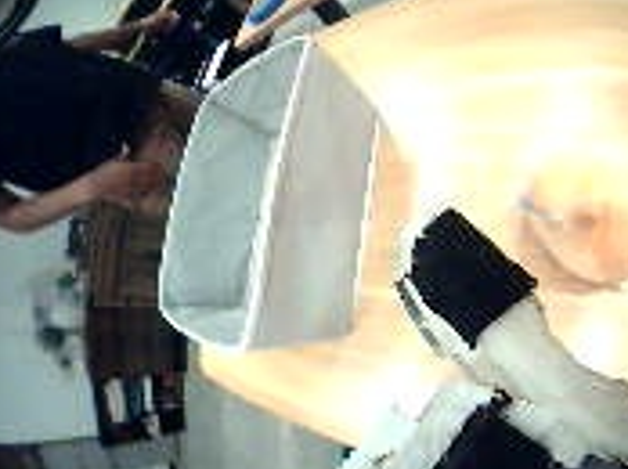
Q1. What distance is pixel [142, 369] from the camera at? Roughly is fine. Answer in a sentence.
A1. Pixel [142, 369] has a depth from the camera of 192 centimeters.

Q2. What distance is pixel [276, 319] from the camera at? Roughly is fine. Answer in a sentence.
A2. Pixel [276, 319] has a depth from the camera of 24 centimeters.

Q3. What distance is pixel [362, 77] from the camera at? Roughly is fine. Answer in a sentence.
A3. Pixel [362, 77] has a depth from the camera of 43 centimeters.

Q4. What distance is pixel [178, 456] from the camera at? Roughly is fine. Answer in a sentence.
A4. Pixel [178, 456] has a depth from the camera of 213 centimeters.

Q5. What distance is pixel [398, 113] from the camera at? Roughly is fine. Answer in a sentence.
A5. Pixel [398, 113] has a depth from the camera of 36 centimeters.

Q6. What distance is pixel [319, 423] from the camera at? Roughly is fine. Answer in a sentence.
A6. Pixel [319, 423] has a depth from the camera of 34 centimeters.

